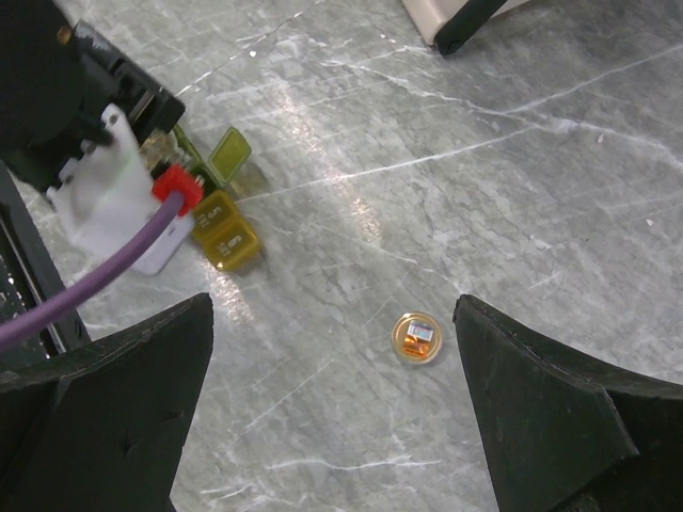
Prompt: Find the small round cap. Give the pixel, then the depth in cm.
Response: <416, 338>, 31.4 centimetres

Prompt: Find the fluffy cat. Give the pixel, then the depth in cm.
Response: Fluffy cat not visible

